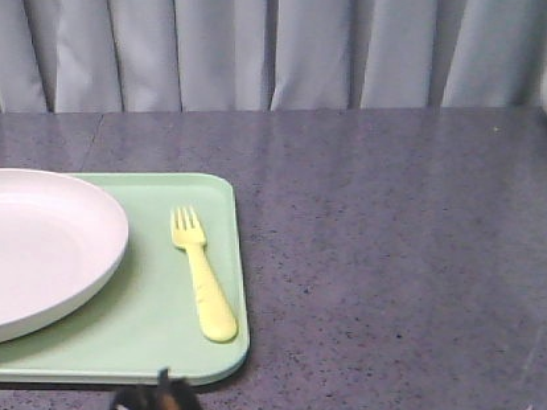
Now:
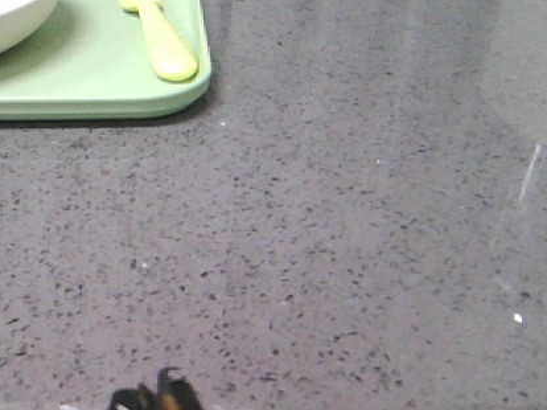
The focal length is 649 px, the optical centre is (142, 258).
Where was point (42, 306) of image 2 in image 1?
out of view
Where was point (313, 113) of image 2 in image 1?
[333, 384]
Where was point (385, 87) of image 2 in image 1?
[394, 354]
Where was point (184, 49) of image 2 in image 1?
[226, 306]
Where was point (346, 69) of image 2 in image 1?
[362, 328]
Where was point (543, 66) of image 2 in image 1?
[532, 334]
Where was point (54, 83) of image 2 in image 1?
[119, 338]
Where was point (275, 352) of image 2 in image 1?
out of view
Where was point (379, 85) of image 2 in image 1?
[390, 351]
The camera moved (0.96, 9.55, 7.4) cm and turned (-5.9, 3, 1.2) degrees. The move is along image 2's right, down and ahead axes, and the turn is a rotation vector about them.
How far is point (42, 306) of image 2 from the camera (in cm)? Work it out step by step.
In image 1: out of view, so can't triangulate
Estimated depth ≈ 19.8 cm
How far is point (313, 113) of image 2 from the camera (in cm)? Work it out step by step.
In image 1: (333, 384)
Lens distortion: small
Corrected for the turn = (333, 384) rotated by (5.9, -3, -1.2) degrees = (296, 311)
Shift in y = 311 - 113 = 198 px
Pixels from centre = 311 - 258 = 53 px
Depth = (focal length * move down - pixels from centre * move ahead) / shift = (649 * 9.55 - 53 * 7.4) / 198 = (6197.95 - 392.2) / 198 = 5805.75 / 198 = 29.3 cm
